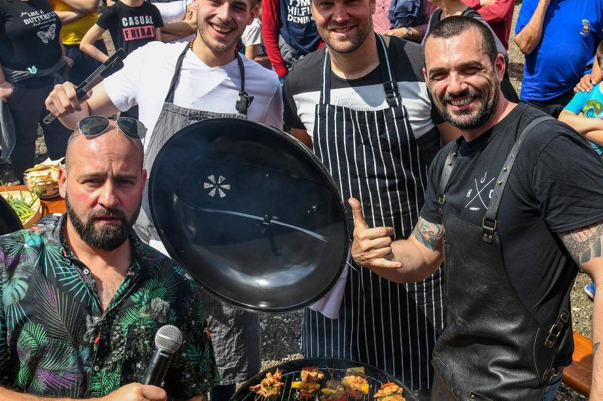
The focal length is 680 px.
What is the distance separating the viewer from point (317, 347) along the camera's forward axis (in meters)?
3.26

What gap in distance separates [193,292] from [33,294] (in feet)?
1.60

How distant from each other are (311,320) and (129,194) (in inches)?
55.6

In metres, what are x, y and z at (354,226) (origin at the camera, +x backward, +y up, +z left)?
(-2.67, -0.10, -0.21)

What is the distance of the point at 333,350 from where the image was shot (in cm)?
321

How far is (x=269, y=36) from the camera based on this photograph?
5940 millimetres

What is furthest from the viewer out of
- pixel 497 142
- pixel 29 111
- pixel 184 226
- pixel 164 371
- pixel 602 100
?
pixel 29 111

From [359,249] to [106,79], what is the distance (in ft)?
4.96

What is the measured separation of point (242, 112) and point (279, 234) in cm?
64

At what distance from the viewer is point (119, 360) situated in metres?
2.02

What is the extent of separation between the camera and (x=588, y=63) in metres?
5.12

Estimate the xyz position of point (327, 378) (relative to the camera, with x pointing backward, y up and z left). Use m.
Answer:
(-2.97, -0.77, -0.11)

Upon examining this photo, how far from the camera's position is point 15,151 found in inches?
237

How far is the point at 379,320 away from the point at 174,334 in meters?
1.37

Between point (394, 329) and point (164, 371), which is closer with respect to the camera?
point (164, 371)

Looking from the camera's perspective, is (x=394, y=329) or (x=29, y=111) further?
(x=29, y=111)

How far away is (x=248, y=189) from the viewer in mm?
2542

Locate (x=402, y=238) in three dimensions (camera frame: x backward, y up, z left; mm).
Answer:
(-2931, -160, -433)

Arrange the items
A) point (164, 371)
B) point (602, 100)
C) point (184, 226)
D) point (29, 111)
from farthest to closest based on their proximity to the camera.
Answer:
point (29, 111), point (602, 100), point (184, 226), point (164, 371)

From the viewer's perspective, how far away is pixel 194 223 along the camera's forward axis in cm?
260

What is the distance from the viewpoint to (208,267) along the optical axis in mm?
2586

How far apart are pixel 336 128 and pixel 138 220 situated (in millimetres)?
987

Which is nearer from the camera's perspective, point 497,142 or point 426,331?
point 497,142
